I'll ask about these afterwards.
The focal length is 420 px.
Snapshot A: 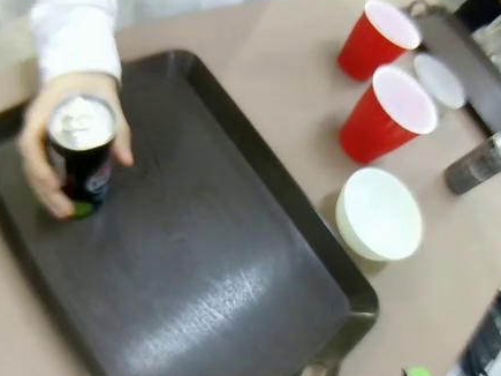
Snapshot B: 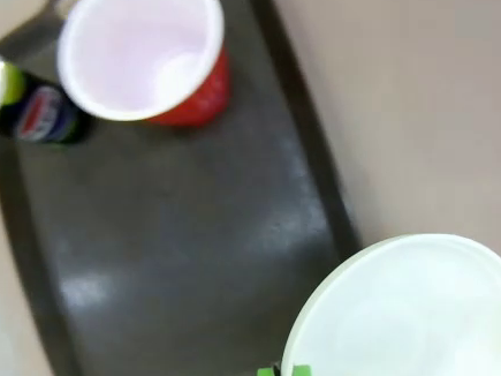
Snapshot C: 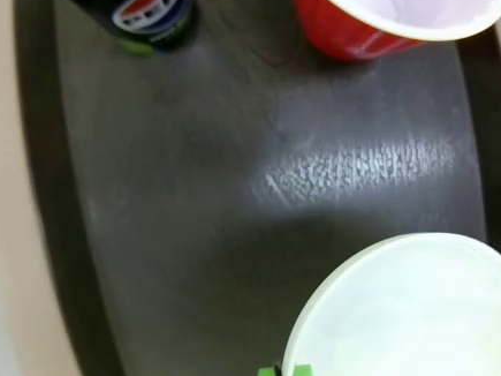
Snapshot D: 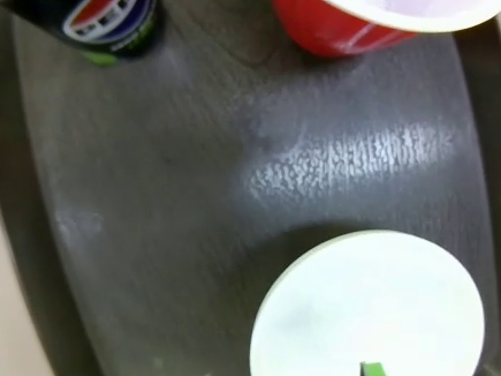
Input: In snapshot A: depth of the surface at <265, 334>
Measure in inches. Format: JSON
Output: {"estimate_in": 15.4}
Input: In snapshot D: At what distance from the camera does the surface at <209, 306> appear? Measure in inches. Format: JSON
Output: {"estimate_in": 8.4}
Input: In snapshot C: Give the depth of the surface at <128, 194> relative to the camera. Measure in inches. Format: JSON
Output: {"estimate_in": 9.2}
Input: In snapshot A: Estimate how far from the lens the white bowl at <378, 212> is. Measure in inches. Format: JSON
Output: {"estimate_in": 18.2}
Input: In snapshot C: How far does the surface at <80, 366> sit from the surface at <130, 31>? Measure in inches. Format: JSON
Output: {"estimate_in": 7.7}
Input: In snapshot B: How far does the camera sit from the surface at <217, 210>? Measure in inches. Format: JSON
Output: {"estimate_in": 11.9}
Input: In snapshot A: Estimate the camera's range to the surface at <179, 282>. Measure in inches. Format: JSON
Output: {"estimate_in": 15.1}
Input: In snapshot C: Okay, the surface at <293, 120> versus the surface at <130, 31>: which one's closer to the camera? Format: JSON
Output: {"estimate": "surface at <130, 31>"}
